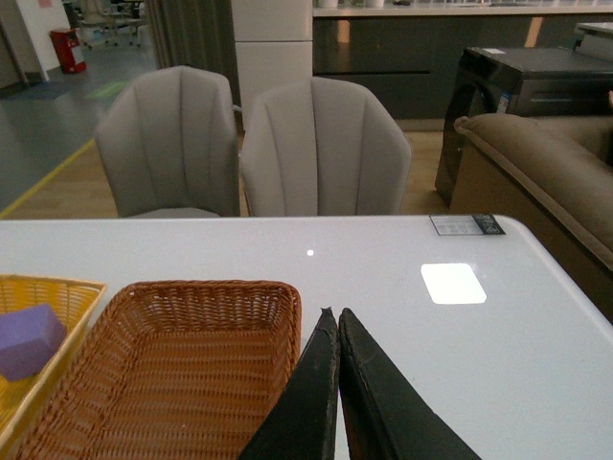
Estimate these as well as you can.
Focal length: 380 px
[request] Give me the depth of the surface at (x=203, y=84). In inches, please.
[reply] Maybe 43.5in.
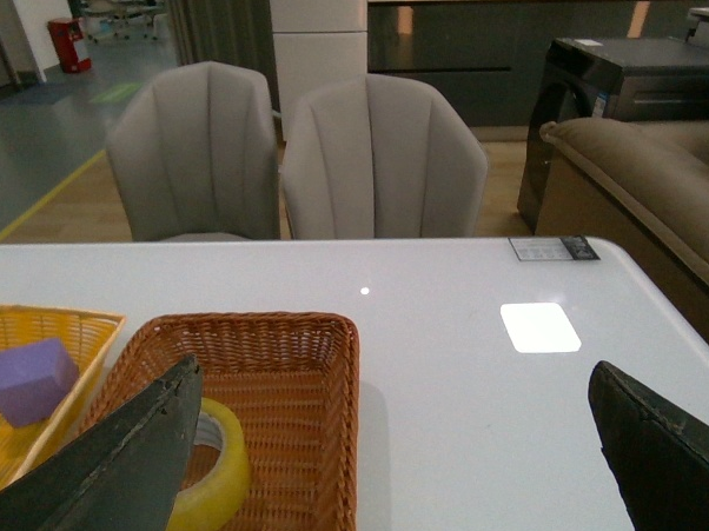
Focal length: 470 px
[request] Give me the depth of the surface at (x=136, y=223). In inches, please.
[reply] Maybe 51.5in.
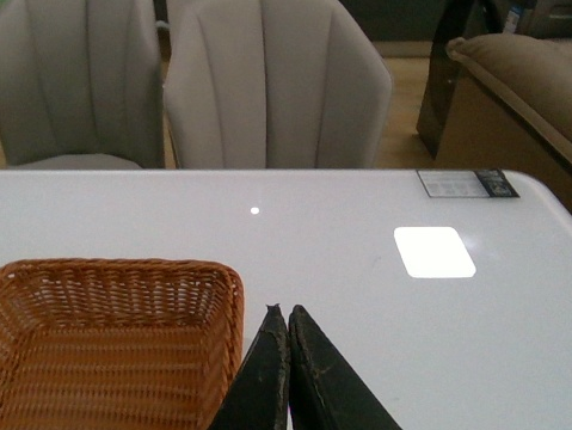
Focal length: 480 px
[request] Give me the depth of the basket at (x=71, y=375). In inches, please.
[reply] Maybe 16.1in.
